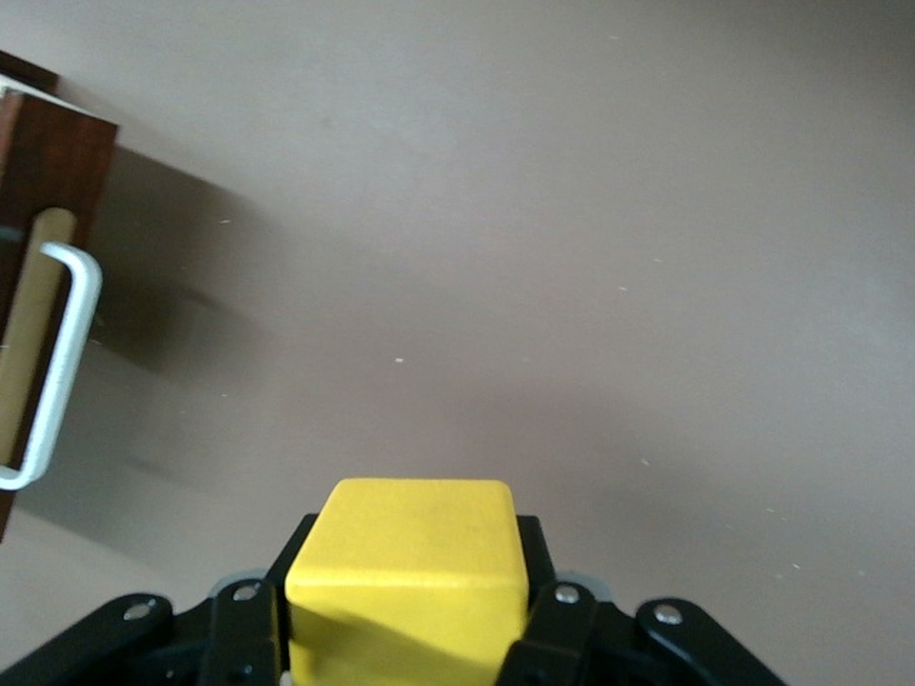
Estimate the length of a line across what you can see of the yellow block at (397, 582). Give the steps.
Real size ≈ 4.8 cm
Edge pixels: (286, 582), (526, 582)
Size in pixels = 526 − 286 = 240 px
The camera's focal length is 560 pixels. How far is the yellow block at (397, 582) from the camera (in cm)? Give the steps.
Depth = focal length × real size / size in pixels = 560 × 4.8 / 240 = 11.2 cm
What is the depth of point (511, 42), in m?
0.427
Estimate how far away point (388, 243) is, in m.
0.458
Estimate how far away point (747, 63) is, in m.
0.412
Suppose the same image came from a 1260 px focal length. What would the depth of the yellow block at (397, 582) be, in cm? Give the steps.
Depth = focal length × real size / size in pixels = 1260 × 4.8 / 240 = 25.2 cm
